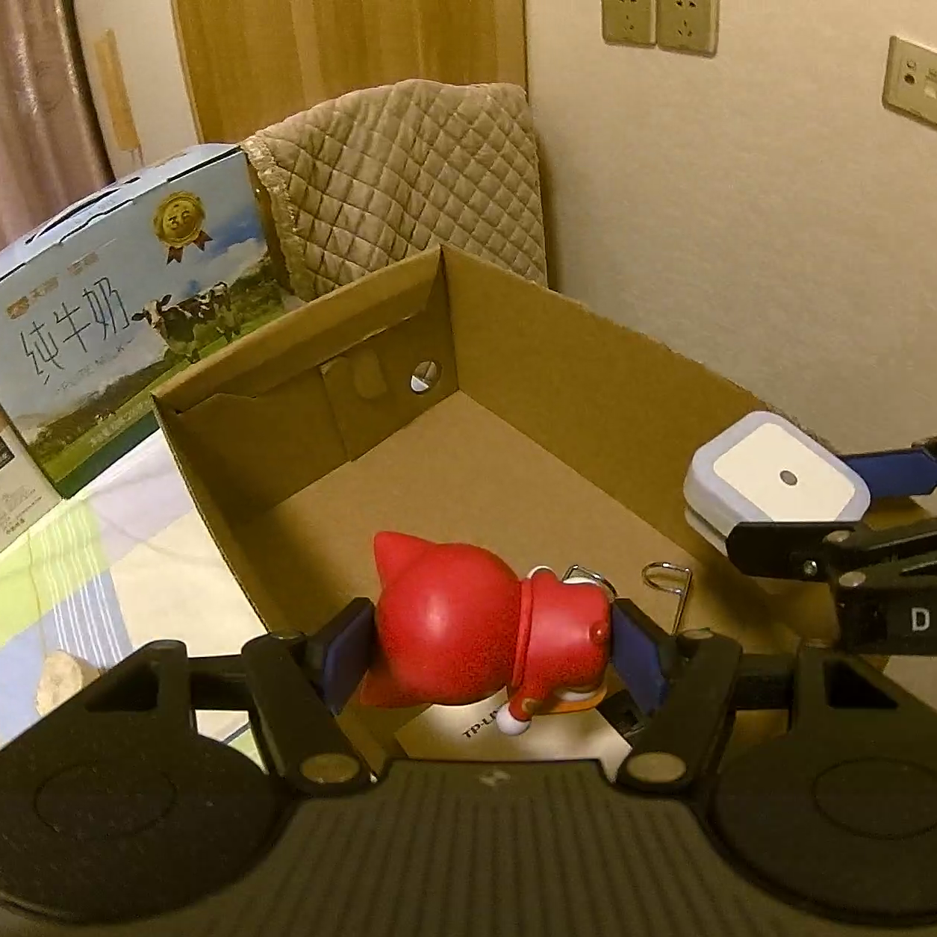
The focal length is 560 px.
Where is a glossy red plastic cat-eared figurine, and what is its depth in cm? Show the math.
Location: (463, 628)
Edge pixels: (376, 619), (607, 659)
Size in the image = √((607 − 376)² + (659 − 619)²) = 234 px
Physical size ≈ 5.8 cm
Distance from the camera = focal length × physical size / size in the image = 560 × 5.8 / 234 = 13.9 cm
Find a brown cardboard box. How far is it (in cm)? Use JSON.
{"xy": [558, 429], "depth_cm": 36.7}
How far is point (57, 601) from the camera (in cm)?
31.6
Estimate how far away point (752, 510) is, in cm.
17.5
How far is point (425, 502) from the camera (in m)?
0.367
